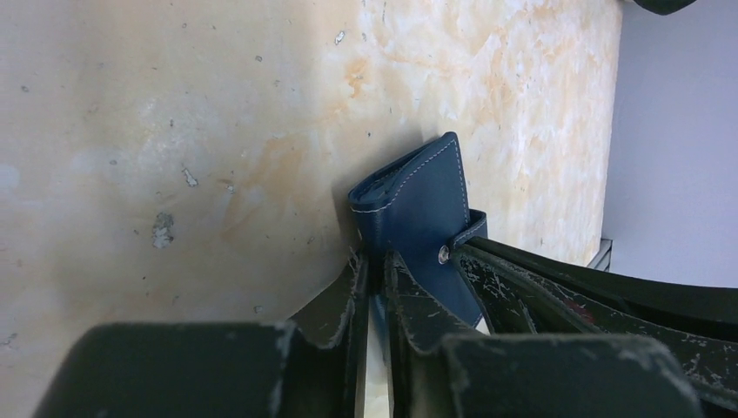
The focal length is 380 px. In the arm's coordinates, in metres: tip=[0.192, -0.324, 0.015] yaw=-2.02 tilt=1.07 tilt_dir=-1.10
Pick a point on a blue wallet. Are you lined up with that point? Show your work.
Blue wallet: pixel (416, 219)
Going straight down, the gripper lands at: (361, 255)
Gap right in the picture ≈ 0.016 m
Gap up in the picture ≈ 0.015 m
Picture right, in the arm's axes = (cos(yaw), sin(yaw)) = (cos(-2.02), sin(-2.02)) = (-0.434, -0.901)
Picture up, in the arm's axes = (-sin(yaw), cos(yaw)) = (0.901, -0.434)
Move = gap right · picture right + gap up · picture up = 0.016 · (-0.434, -0.901) + 0.015 · (0.901, -0.434) = (0.007, -0.021) m
New position = tip + move = (0.192, -0.324) + (0.007, -0.021) = (0.199, -0.345) m
Length of the move = √(0.007² + (-0.021)²) = 0.022 m
Lined up (within 0.02 m)? 0.022 ≥ 0.02, so no
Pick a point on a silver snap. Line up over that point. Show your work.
Silver snap: pixel (444, 254)
Going straight down, the gripper lands at: (361, 255)
Gap right in the picture ≈ 0.040 m
Gap up in the picture ≈ -0.004 m
Picture right, in the arm's axes = (cos(yaw), sin(yaw)) = (cos(-2.02), sin(-2.02)) = (-0.434, -0.901)
Picture up, in the arm's axes = (-sin(yaw), cos(yaw)) = (0.901, -0.434)
Move = gap right · picture right + gap up · picture up = 0.040 · (-0.434, -0.901) + (-0.004) · (0.901, -0.434) = (-0.021, -0.034) m
New position = tip + move = (0.192, -0.324) + (-0.021, -0.034) = (0.171, -0.358) m
Length of the move = √((-0.021)² + (-0.034)²) = 0.040 m
Lined up before moving (within 0.02 m)? 0.040 ≥ 0.02, so no
